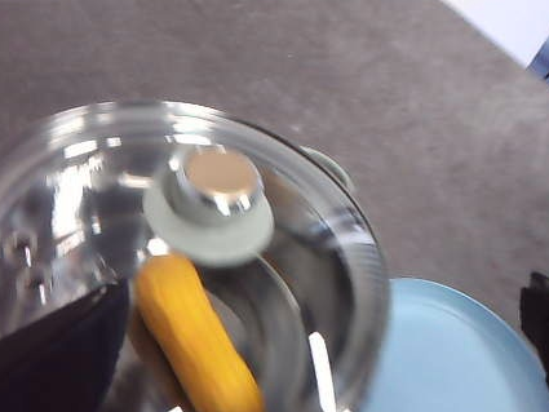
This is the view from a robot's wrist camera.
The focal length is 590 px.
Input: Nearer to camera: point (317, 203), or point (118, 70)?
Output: Closer: point (317, 203)
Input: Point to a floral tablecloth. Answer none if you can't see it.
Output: none
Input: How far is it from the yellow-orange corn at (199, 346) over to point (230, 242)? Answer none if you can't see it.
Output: Estimated: 6.0 centimetres.
